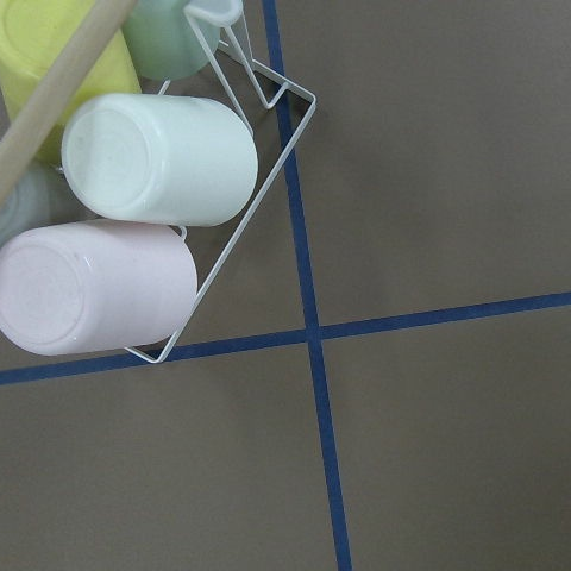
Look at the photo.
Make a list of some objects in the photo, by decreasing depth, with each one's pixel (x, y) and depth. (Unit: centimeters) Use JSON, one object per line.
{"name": "light green cup", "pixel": [161, 42], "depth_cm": 30.3}
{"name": "white cup", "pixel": [133, 157], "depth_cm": 25.3}

